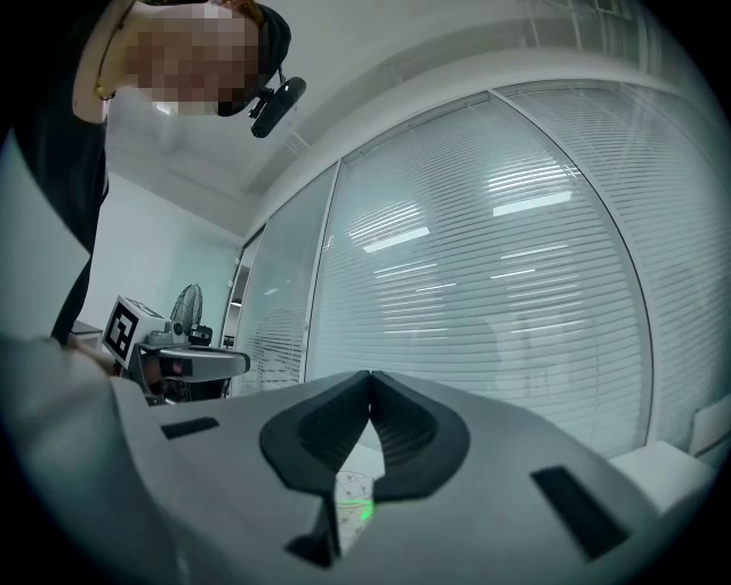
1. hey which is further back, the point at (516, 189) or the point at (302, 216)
the point at (302, 216)
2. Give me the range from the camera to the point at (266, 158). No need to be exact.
167cm
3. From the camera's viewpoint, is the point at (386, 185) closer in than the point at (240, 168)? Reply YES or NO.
YES
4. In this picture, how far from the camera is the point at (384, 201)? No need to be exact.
68cm
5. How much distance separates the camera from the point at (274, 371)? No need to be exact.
77cm
